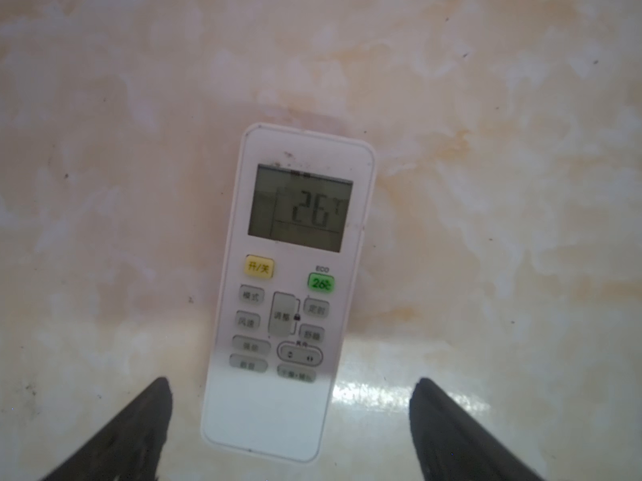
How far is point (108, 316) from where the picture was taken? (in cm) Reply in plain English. Roughly 12.1 cm.
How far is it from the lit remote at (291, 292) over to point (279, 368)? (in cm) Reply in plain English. My estimate is 3.2 cm.
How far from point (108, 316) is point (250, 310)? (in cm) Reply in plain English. About 7.5 cm apart.
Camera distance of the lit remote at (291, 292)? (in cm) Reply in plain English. Close to 11.2 cm.
